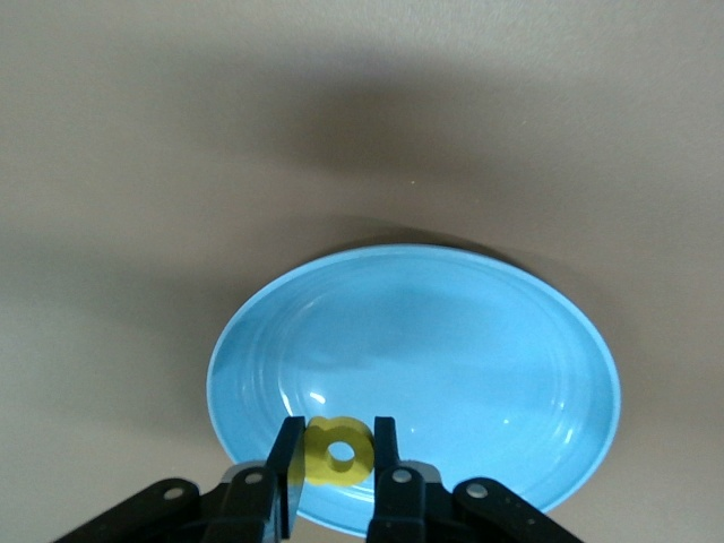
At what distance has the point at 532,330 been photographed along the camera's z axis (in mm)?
204

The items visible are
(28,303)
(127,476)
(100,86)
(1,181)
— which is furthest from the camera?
(127,476)

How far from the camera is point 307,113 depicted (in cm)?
17.2

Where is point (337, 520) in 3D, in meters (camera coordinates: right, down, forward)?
(-0.017, 0.145, 0.259)

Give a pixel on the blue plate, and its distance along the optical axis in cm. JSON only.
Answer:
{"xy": [453, 341], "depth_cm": 21.4}

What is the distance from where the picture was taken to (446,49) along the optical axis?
158mm

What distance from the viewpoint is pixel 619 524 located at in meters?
0.279

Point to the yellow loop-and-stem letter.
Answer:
[341, 450]

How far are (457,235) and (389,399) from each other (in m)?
0.098

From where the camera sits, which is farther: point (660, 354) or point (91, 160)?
point (660, 354)

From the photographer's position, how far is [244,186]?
189 mm

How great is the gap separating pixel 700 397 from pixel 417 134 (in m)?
0.200

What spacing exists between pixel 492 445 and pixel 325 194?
0.165 m

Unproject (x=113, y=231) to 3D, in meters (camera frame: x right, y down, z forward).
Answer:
(-0.118, -0.021, 0.204)

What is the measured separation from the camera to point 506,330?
0.207 m

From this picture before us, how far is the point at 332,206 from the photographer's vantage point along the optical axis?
0.623 ft

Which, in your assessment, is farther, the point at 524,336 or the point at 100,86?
the point at 524,336

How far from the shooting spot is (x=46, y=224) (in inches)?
8.07

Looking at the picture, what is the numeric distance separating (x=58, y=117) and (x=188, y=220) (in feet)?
0.212
